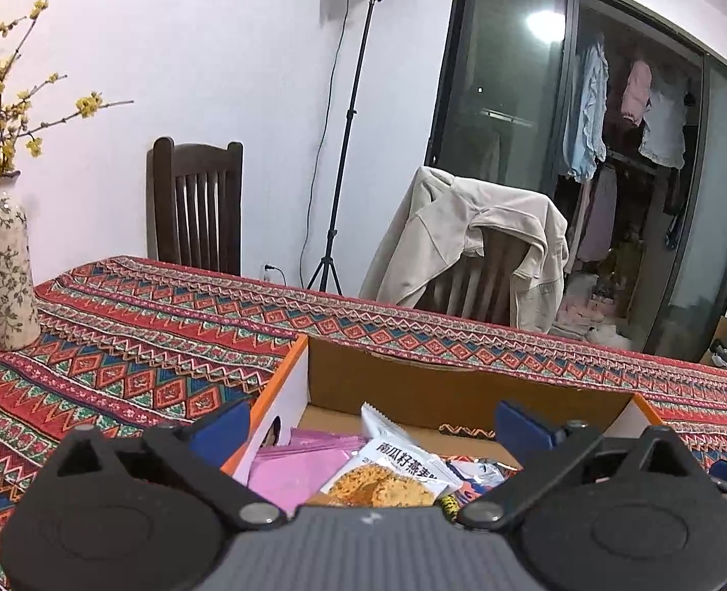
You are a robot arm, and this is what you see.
which is nearer, the point at (585, 397) or the point at (472, 154)
the point at (585, 397)
Tell me how far into the scene the point at (445, 87) sits, measured from the camera. Report lengths in feet.
6 ft
Is the point at (370, 369) farther from the camera than the point at (208, 201)? Reply YES or NO.
NO
How far is the point at (564, 26) to the point at (208, 201) (feet)?
7 ft
Quick check: how far is the point at (585, 397) from the point at (445, 87) (feet)?
6 ft
Estimate the real-world distance between the point at (472, 154) and the point at (370, 369). Report lengths in feet.
6 ft
Along the viewing direction, how far away is the point at (564, 26) (feet)?
5 ft
